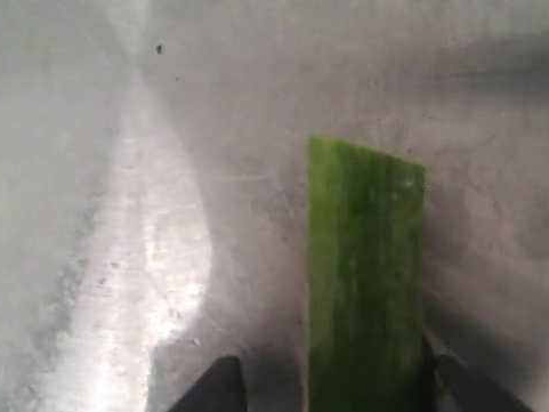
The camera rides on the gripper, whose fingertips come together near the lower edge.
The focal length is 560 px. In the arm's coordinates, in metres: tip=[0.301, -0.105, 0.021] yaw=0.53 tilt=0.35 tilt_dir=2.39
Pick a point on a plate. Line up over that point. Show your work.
Plate: pixel (93, 229)
Going straight down, the gripper lands at: (337, 398)
Error right in the image ≈ -0.055 m
Error up in the image ≈ 0.035 m
Image right, in the arm's axes = (cos(yaw), sin(yaw)) = (cos(0.53), sin(0.53)) = (0.863, 0.506)
Image up, in the arm's axes = (-sin(yaw), cos(yaw)) = (-0.506, 0.863)
Move = error right × image right + error up × image up = -0.055 × (0.863, 0.506) + 0.035 × (-0.506, 0.863) = (-0.065, 0.002) m
Goal = tip + move = (0.301, -0.105) + (-0.065, 0.002) = (0.236, -0.103) m
Length of the move = √((-0.065)² + 0.002²) = 0.065 m
Lined up to begin with (within 0.02 m)? 0.065 ≥ 0.02, so no
